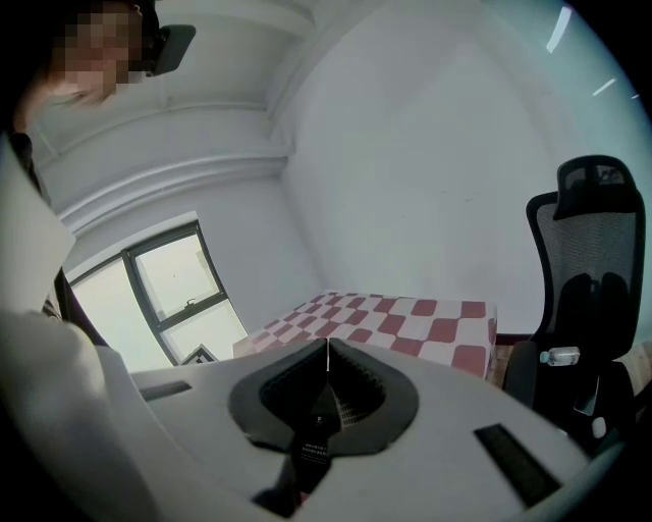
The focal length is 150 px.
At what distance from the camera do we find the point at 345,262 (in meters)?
1.49

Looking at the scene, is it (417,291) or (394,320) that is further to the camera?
(417,291)

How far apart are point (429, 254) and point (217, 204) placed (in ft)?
6.43

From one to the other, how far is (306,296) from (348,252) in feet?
2.78

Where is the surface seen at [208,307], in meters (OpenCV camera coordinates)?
(-1.403, 0.539, 1.518)

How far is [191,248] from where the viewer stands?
1470 mm

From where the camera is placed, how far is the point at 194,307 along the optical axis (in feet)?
4.68

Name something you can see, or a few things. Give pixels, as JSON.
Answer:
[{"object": "black mesh-backed office chair", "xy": [586, 266]}]

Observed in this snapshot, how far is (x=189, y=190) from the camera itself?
1192 millimetres

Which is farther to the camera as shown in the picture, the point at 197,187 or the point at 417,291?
the point at 197,187

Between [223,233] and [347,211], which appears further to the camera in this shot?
[223,233]

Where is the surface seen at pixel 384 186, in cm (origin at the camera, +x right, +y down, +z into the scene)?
(37.8, -49.9, 92.2)

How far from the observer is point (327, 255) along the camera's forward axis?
1.66m

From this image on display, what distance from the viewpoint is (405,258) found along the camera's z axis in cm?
101.3

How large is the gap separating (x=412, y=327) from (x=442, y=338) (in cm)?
8.8

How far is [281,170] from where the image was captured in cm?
165.0

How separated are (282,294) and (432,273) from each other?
1494mm

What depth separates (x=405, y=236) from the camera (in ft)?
3.13
